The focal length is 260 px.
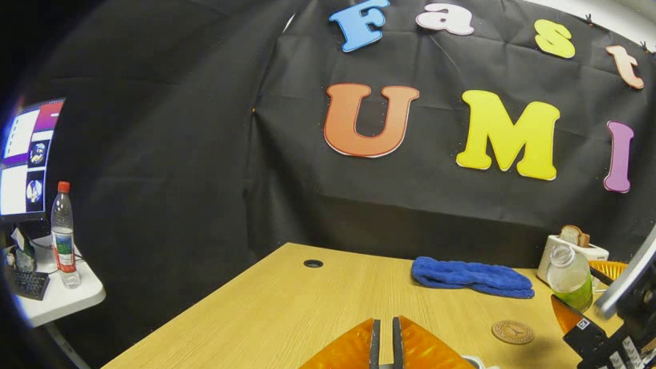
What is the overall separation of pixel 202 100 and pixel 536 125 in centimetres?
103.8

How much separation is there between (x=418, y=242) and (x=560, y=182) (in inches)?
19.78

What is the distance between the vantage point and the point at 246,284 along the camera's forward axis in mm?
501

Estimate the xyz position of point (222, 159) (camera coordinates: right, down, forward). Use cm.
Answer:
(-35.1, -10.0, 79.5)

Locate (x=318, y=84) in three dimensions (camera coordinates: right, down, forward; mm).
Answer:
(-51, -409, 863)

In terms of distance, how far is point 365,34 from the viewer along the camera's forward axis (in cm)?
84.9

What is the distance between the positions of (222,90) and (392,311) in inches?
33.88

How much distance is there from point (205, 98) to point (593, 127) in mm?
1264

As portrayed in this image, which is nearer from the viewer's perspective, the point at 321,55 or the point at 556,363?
the point at 556,363

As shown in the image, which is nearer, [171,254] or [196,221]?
[171,254]

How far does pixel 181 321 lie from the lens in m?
0.319

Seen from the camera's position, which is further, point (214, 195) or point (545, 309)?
point (214, 195)

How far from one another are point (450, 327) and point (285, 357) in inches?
11.29

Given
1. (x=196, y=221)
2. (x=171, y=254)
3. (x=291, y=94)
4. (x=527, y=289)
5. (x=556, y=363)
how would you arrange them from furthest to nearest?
(x=291, y=94), (x=196, y=221), (x=171, y=254), (x=527, y=289), (x=556, y=363)

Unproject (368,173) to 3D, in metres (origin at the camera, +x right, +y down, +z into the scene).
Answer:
(0.120, -0.040, 0.770)

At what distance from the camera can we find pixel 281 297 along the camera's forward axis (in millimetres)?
454

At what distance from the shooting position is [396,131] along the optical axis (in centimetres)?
76.2

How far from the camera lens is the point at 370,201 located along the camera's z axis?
0.756 meters

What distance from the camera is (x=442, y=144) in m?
0.704

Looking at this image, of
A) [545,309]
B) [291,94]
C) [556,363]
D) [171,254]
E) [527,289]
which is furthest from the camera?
[291,94]

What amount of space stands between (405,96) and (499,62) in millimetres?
377

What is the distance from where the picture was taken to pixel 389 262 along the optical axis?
27.09 inches

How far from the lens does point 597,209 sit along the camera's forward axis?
466 mm
